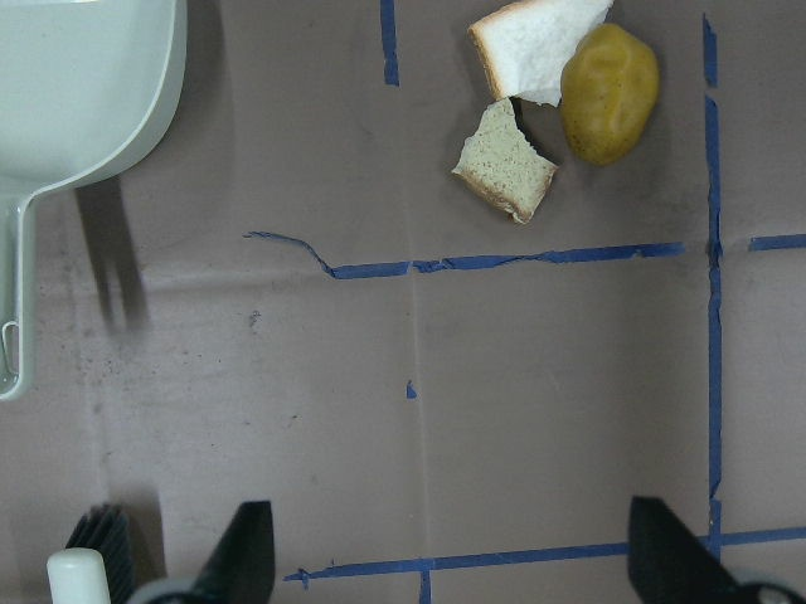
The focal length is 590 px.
| the white dustpan distance from fingertips | 17 inches |
